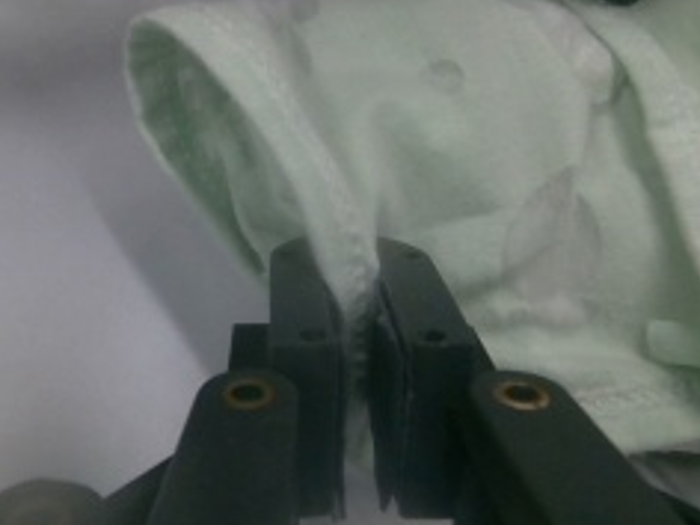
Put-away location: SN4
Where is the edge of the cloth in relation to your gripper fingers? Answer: Between the two fingers
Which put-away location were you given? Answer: SN4
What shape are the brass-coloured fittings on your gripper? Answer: Round, like rings
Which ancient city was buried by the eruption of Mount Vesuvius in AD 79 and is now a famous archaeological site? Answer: Pompeii was buried by the eruption of Mount Vesuvius in AD 79.
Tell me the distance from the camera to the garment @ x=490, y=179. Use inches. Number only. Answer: 4.0
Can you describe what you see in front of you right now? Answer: My two dark gripper fingers are closed around the stitched edge of a pale green piece of fabric. The cloth has faint greyish printed shapes on it and folds into a loop on the left. Behind it is a plain, light greyish surface.
